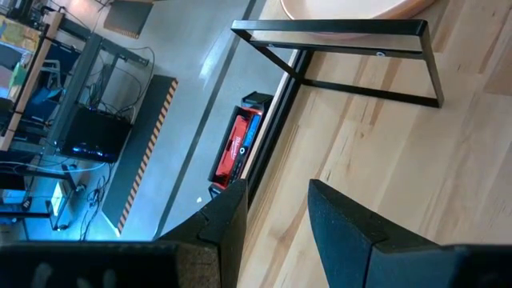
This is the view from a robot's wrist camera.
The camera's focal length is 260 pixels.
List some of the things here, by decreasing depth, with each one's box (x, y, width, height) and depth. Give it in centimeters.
- black anti-fatigue mat: [103, 1, 50, 38]; 320.5 cm
- black metal stand: [0, 165, 78, 65]; 301.6 cm
- black computer monitor: [60, 106, 71, 57]; 246.7 cm
- black anti-fatigue mat: [102, 75, 76, 160]; 244.2 cm
- wooden workbench: [0, 12, 63, 139]; 219.8 cm
- red tool case: [209, 92, 63, 105]; 113.4 cm
- black metal stand: [231, 20, 213, 185]; 43.2 cm
- wooden workbench: [239, 0, 273, 287]; 29.2 cm

